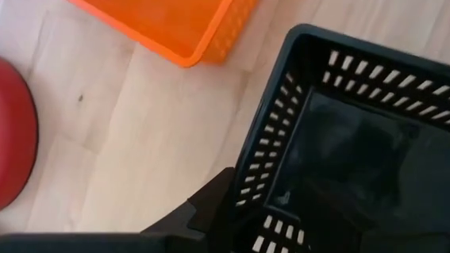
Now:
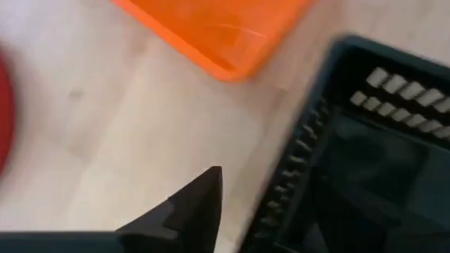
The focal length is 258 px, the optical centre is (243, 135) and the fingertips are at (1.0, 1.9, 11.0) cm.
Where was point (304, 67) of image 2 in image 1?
[263, 49]
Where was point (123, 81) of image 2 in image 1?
[117, 81]
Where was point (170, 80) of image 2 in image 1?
[155, 76]
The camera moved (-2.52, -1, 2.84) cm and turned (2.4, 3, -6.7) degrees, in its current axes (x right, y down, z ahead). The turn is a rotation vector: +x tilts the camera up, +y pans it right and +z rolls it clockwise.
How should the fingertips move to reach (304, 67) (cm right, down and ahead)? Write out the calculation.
Same point in image 1: (263, 49)
Lens distortion: small
Without the rotation = (263, 49) rotated by (-2.4, -3, 6.7) degrees = (258, 63)
Disparity in x = 258 − 304 = -46 px
Pixels from centre = 258 − 243 = 15 px
Depth = (focal length × move right − pixels from centre × move ahead) / disparity = (258 × (-2.52) − 15 × 2.84) / (-46) = (-650.16 − 42.6) / (-46) = -692.76 / (-46) = 15.1 cm
Right of the camera = (x − centre x) × depth / focal length = (304 − 243) × 15.1 / 258 = 3.6 cm
Down from the camera = (y − centre y) × depth / focal length = (67 − 135) × 15.1 / 258 = -4.0 cm
From the fingertips = (right, down, depth) − fingertips = (3.6, -4.0, 15.1) − (1.0, 1.9, 11.0) = (2.6, -5.9, 4.1) cm
Would closing now pinch that exact spot? no
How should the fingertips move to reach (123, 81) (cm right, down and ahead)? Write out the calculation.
Same point in image 1: (117, 81)
Lens distortion: small
Without the rotation = (117, 81) rotated by (-2.4, -3, 6.7) degrees = (108, 76)
Disparity in x = 108 − 123 = -15 px
Pixels from centre = 108 − 243 = -135 px
Depth = (focal length × move right − pixels from centre × move ahead) / disparity = (258 × (-2.52) − (-135) × 2.84) / (-15) = (-650.16 − (-383.4)) / (-15) = -266.76 / (-15) = 17.8 cm
Right of the camera = (x − centre x) × depth / focal length = (123 − 243) × 17.8 / 258 = -8.3 cm
Down from the camera = (y − centre y) × depth / focal length = (81 − 135) × 17.8 / 258 = -3.7 cm
From the fingertips = (right, down, depth) − fingertips = (-8.3, -3.7, 17.8) − (1.0, 1.9, 11.0) = (-9.3, -5.6, 6.8) cm
Would closing now pinch that exact spot? no
